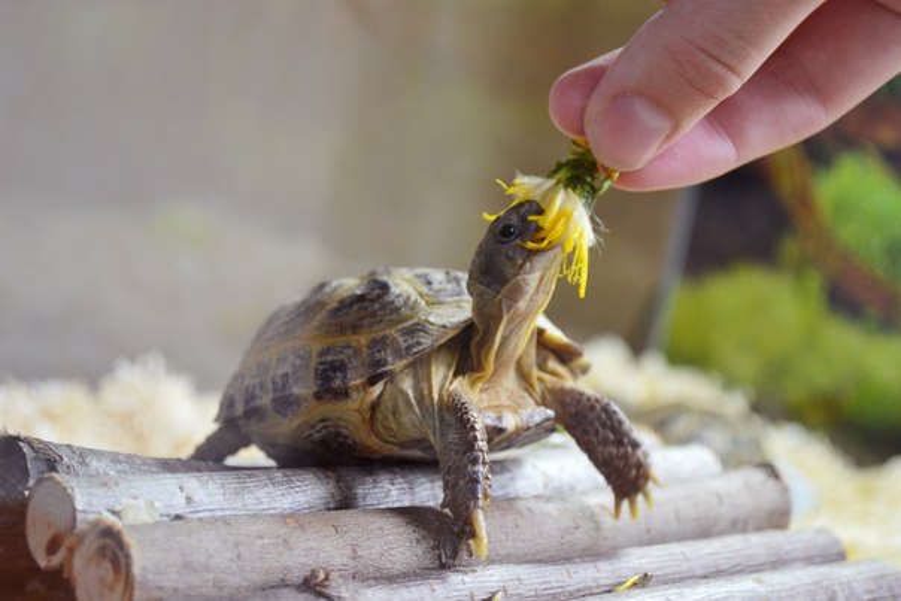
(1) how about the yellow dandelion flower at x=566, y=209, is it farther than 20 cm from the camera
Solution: yes
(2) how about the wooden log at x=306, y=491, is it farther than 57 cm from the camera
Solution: no
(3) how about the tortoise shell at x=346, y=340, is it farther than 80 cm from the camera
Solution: no
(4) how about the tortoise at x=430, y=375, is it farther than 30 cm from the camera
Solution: yes
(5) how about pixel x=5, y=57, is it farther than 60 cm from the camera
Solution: no
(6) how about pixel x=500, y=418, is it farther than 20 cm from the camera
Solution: yes
